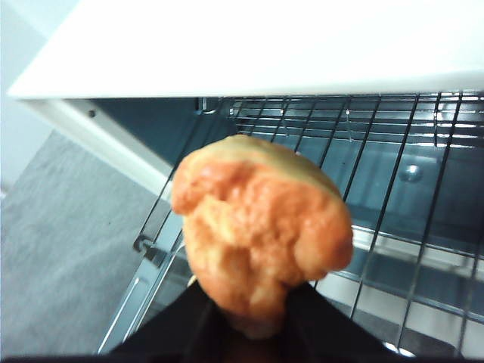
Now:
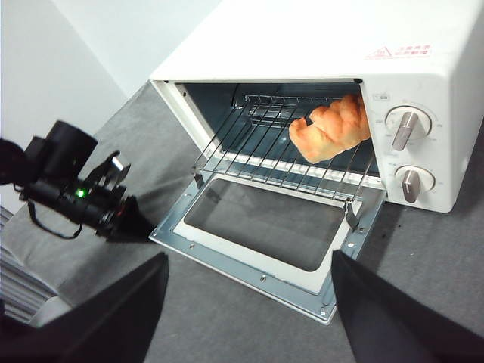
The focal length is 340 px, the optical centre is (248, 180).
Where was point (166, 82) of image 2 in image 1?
[44, 100]
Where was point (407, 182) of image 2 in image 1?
out of view
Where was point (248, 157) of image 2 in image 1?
hidden
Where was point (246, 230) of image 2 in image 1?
hidden
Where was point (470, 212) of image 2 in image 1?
out of view
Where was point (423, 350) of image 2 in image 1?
on the gripper
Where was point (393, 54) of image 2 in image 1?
out of view
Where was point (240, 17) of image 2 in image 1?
out of view
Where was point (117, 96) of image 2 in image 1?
hidden
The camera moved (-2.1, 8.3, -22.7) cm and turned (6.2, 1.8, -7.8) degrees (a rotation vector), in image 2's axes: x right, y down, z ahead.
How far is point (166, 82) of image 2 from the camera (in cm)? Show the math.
In image 1: (44, 100)
Lens distortion: small
With the camera's turn undone = (44, 100) rotated by (-6.2, -1.8, 7.8) degrees = (45, 109)
Disparity in x = 45 - 166 = -121 px
Pixels from centre = 45 - 248 = -203 px
Depth = (focal length * move right - pixels from centre * move ahead) / disparity = (340 * (-2.1) - (-203) * (-22.7)) / (-121) = (-714 - 4608.1) / (-121) = -5322.1 / (-121) = 44.0 cm
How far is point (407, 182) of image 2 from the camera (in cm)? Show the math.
In image 1: out of view, so can't triangulate
Depth: about 32.2 cm
